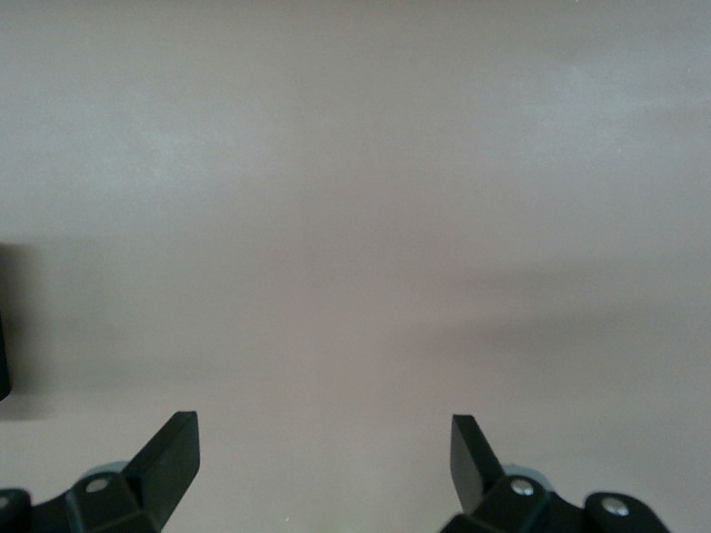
So how far away from us is point column 393, row 232 in this picture? Report lengths in centimetres. Just the number.
57.1
In this picture, how far from the camera is point column 268, row 475? Report lengths in centimetres. Just the number.
63.0
How far is point column 268, row 475 to point column 69, row 416? Report lengths in centimetres. Just the number.
29.6
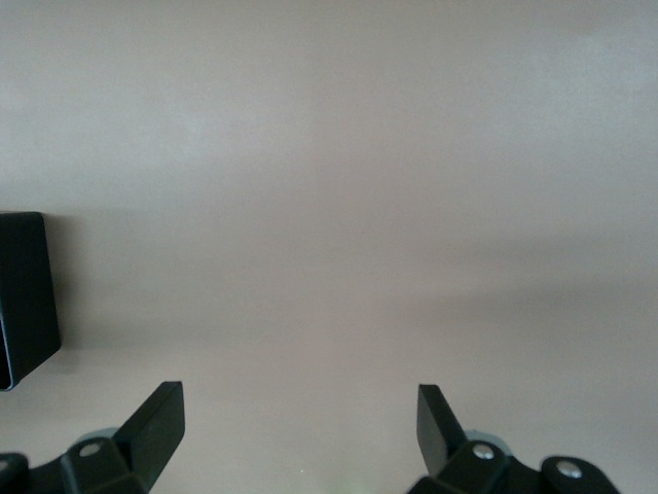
So how far away from us is point column 409, row 338 in this picture? Report lengths in centimetres. Just the number.
58.9
In this picture, how far from the camera is point column 255, row 277? Report lengths in centimetres. Just the number.
58.5
How far is point column 498, row 36 to point column 254, row 209? Report lengths in centimetres. Just the number.
39.1
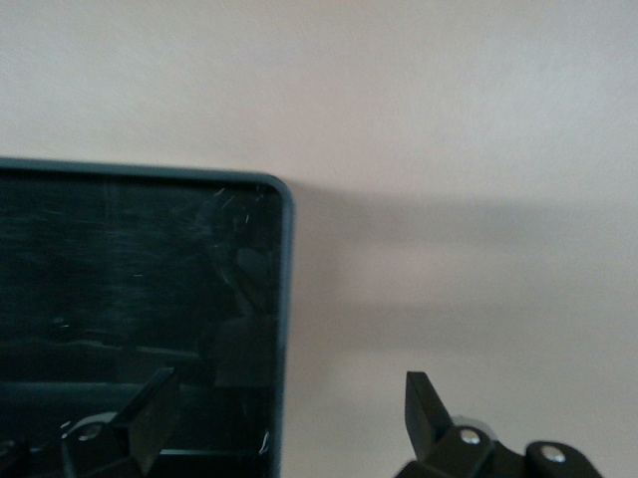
So how far away from us is point column 472, row 124 in this picture? Report lengths in centimetres. Just the number.
25.2
In this picture, how far from the camera is point column 282, row 372? Report lengths in centimetres. Just the number.
28.8
How far is point column 282, row 372 to point column 550, row 433? Report lengths in centimetres. Just the number.
23.1
